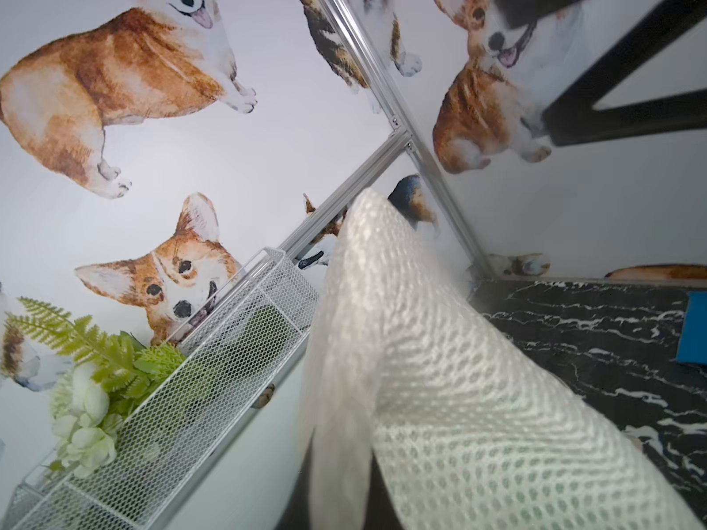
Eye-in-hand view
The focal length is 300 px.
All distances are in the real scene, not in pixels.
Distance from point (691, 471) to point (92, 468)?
25.6 inches
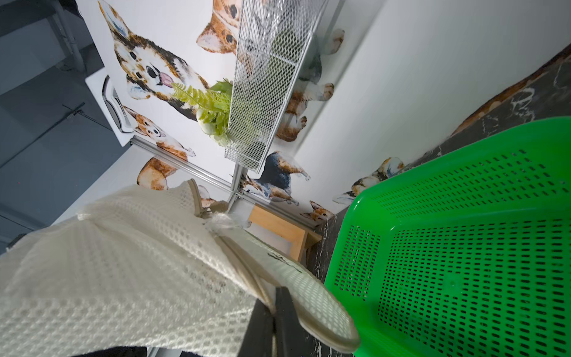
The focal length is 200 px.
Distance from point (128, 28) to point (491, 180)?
31.9 inches
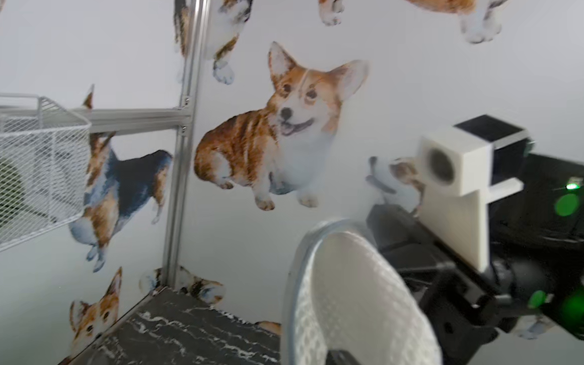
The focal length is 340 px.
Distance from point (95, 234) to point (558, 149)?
32.0 inches
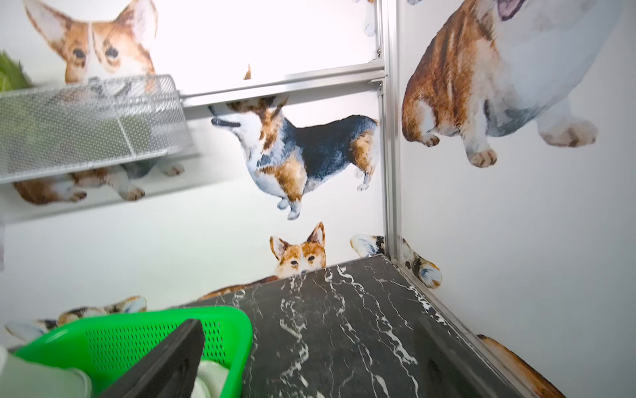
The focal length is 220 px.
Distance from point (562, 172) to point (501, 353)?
10.4 inches
